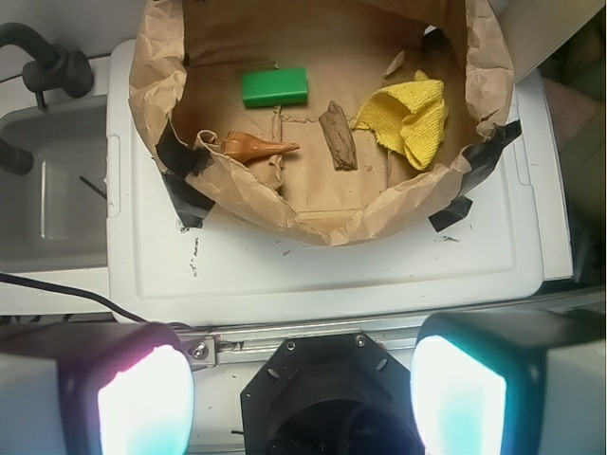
[request] Estimate the camera's range to the shell near x=253, y=147. (in metres) Tell me briefly.
[reply] Somewhere near 0.269 m.
[request] what is distance between the shell near x=253, y=147 and the grey sink near x=48, y=180
(in metres) Tell me briefly.
[reply] Just about 0.271 m.
[request] I'd like the distance from the camera to the spot at pixel x=550, y=262. (in metres) Tell me briefly.
[reply] Roughly 0.279 m.
[request] I'd like to know which is nearer the camera: the grey sink near x=48, y=180 or the spot at pixel x=594, y=303. Tell me briefly.
[reply] Should be the spot at pixel x=594, y=303.
[request] Estimate the camera's range to the spot at pixel x=78, y=83. (in metres) Tell me briefly.
[reply] Roughly 0.304 m.
[request] What's the depth to the spot at pixel x=53, y=145 (metres)? Answer in a sentence.
[reply] That's 0.348 m.
